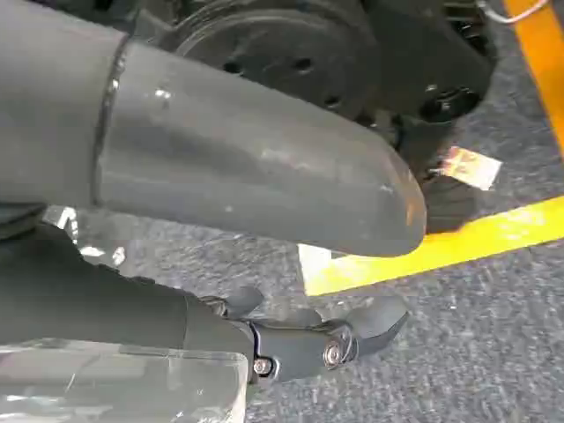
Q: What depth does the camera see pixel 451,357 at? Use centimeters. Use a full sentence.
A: In this image, the depth of pixel 451,357 is roughly 58 centimeters.
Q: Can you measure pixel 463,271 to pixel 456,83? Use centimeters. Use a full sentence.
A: The distance from pixel 463,271 to pixel 456,83 is 41 centimeters.
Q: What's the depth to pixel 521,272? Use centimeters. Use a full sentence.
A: Pixel 521,272 sits 56 centimeters from the camera.
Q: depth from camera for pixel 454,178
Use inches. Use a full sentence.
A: Pixel 454,178 appears at a camera distance of 25 inches.
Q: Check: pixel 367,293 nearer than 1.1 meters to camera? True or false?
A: true
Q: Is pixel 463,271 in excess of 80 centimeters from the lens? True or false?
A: false
